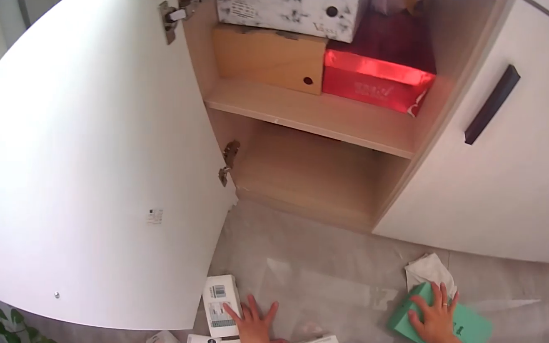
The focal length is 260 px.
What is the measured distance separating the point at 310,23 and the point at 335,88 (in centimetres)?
13.0

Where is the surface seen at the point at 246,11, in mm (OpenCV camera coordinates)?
(-61, -263, 368)

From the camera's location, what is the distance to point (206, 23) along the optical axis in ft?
1.240

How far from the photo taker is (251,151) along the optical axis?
0.667 metres

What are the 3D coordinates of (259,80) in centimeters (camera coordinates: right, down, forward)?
(-3.4, -17.2, 46.8)

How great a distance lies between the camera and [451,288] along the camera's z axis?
21.20 inches

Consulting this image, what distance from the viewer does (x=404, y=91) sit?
37.4 centimetres

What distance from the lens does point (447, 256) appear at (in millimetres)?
617

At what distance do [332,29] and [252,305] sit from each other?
0.642 m

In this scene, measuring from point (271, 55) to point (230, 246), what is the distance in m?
0.536

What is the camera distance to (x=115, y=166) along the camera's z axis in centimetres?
37.2

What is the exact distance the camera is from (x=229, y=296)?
0.584 metres

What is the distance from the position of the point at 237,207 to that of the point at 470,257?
73.4 cm

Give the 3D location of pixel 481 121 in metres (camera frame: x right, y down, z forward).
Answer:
(0.234, -0.056, 0.220)

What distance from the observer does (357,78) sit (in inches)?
15.80

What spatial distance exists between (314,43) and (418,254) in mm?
639

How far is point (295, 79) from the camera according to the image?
0.433 m
